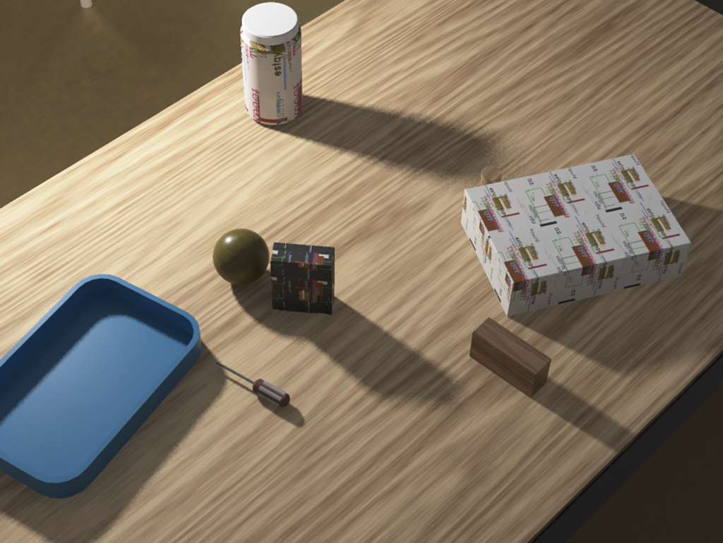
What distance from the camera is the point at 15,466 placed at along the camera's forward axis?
1.317 m

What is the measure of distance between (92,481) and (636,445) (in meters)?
0.558

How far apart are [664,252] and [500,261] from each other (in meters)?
0.196

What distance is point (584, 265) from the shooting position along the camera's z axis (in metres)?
1.473

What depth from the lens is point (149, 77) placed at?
3043 mm

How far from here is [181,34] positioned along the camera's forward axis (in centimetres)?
314.9

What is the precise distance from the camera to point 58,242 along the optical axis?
1.561 meters

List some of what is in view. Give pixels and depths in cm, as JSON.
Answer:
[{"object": "box", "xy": [573, 234], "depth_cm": 150.5}, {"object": "block", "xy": [510, 357], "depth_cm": 140.4}]

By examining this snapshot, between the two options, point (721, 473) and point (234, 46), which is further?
point (234, 46)

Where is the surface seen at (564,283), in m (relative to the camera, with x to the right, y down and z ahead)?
(0.235, 0.013, 1.483)

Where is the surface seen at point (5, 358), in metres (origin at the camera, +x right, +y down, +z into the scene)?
(-0.391, 0.095, 1.406)

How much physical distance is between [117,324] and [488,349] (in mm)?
425

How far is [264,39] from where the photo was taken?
1.596m

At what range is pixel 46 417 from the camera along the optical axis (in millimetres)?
1389

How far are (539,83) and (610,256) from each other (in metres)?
0.380

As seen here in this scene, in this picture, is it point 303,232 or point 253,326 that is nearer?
point 253,326

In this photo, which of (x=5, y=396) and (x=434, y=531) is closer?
(x=434, y=531)

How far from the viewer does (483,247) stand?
1.529 metres
